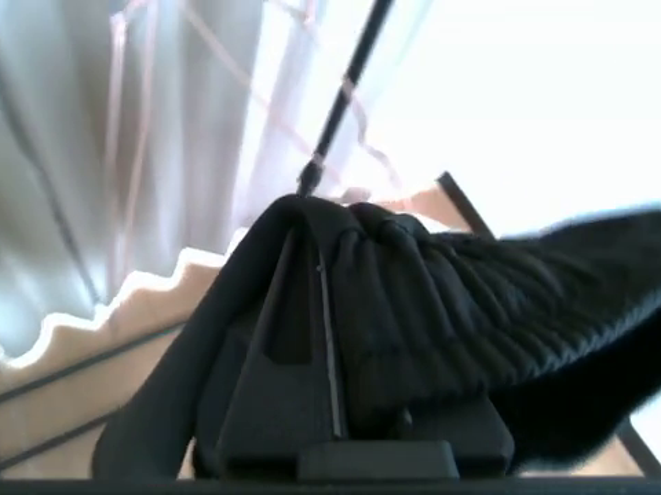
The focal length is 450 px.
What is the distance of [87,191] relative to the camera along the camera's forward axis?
0.87 meters

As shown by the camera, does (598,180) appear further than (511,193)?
No

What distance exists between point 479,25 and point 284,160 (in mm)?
561

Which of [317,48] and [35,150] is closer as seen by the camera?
[35,150]

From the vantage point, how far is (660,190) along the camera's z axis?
127.5cm

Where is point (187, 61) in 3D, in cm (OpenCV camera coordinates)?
(-24.8, -32.7, 77.5)

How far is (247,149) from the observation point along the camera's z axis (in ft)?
3.29

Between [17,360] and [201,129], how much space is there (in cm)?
84.8

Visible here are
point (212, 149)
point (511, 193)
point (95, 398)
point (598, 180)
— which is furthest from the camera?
point (511, 193)

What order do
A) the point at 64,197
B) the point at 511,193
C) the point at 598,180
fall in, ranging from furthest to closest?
1. the point at 511,193
2. the point at 598,180
3. the point at 64,197

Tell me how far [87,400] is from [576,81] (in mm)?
1649

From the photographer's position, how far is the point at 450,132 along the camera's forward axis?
155.4cm

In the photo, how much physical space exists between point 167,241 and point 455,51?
0.86 metres

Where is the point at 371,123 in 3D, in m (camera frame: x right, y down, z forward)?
(0.109, -0.336, 1.221)

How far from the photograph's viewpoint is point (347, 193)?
1535 millimetres

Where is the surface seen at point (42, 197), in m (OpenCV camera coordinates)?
(-0.519, -0.091, 0.784)

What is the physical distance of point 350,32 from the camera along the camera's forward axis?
2.843 ft

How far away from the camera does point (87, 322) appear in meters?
1.28

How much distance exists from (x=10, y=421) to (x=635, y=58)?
1872mm

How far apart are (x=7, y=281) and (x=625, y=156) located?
5.354 ft

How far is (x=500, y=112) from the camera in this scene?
62.52 inches

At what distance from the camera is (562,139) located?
4.741 ft

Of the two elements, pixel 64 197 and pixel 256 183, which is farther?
pixel 256 183
